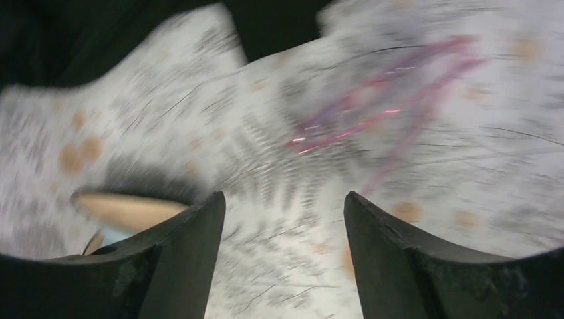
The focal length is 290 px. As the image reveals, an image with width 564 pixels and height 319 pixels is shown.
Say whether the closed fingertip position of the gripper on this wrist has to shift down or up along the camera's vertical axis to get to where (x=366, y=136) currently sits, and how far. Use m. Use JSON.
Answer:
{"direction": "up", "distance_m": 0.040}

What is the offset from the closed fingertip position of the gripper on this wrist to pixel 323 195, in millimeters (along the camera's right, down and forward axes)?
(36, 11, 111)

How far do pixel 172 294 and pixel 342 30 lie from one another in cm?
22.9

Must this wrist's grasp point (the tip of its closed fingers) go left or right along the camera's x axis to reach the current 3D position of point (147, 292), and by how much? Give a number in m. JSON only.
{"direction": "left", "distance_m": 0.032}

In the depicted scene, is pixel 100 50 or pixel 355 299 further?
pixel 100 50

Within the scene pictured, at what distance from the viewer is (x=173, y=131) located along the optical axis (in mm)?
302

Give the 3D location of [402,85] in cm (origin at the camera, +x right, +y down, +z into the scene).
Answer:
(9.4, -6.2, 22.9)

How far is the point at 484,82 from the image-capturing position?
211 millimetres

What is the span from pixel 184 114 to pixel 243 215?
120 mm

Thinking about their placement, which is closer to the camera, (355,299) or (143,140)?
(355,299)

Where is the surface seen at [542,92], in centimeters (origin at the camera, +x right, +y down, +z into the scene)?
(18.2, -5.0, 20.1)

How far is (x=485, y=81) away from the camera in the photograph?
0.211 metres

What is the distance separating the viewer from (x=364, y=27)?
0.232 metres

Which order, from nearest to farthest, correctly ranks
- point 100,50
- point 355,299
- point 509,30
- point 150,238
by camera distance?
point 150,238, point 509,30, point 355,299, point 100,50

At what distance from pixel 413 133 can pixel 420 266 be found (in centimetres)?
18.7

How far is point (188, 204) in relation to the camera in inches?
12.11

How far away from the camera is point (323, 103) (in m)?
0.250

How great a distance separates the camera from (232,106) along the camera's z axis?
0.277 meters

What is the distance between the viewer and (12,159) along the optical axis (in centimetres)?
39.0

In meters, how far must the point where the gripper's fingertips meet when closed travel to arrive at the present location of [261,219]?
0.140

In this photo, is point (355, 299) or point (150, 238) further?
point (355, 299)

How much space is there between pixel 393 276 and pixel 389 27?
0.208 m

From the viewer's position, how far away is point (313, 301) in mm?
277

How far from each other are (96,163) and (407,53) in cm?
35.5

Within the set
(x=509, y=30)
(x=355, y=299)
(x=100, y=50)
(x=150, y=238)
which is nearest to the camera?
(x=150, y=238)

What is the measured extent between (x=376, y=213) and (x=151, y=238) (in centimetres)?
7.9

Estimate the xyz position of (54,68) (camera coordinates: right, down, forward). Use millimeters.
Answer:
(-253, -103, 312)
